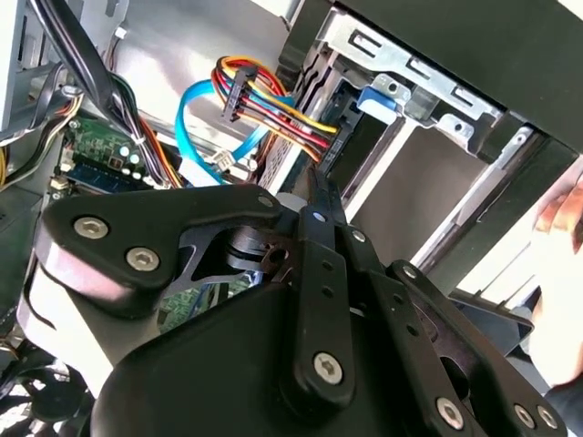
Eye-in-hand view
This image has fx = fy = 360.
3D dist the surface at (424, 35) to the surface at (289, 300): 10.4 cm
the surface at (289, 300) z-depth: 8.4 cm
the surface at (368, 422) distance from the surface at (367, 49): 12.0 cm
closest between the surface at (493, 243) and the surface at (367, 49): the surface at (367, 49)
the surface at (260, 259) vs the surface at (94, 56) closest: the surface at (260, 259)
